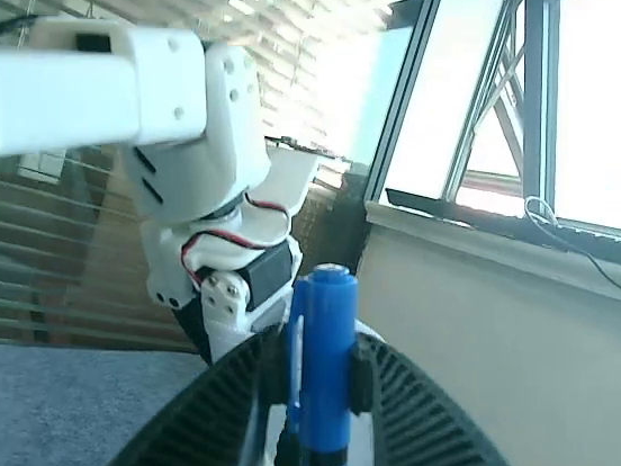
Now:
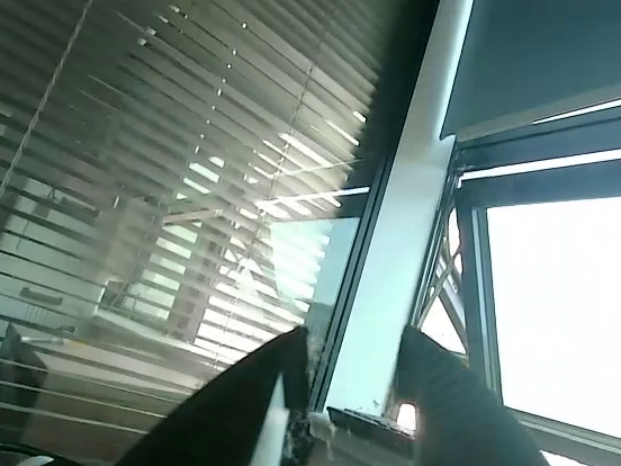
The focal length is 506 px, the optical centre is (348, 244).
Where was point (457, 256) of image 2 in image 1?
[520, 57]
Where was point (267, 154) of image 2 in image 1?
out of view
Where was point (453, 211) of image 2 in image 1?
[522, 3]
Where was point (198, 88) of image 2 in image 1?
out of view
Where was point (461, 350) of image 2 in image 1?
[513, 172]
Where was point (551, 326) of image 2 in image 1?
[617, 128]
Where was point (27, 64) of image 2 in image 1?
out of view
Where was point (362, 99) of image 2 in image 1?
out of view
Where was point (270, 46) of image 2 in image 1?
out of view
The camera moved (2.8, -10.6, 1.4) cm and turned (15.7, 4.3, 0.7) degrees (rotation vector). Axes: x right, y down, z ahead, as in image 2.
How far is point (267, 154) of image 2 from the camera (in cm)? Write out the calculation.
Same point in image 1: out of view, so can't triangulate
Depth: about 79.5 cm
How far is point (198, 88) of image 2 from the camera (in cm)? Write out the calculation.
Same point in image 1: out of view, so can't triangulate
Depth: about 72.3 cm
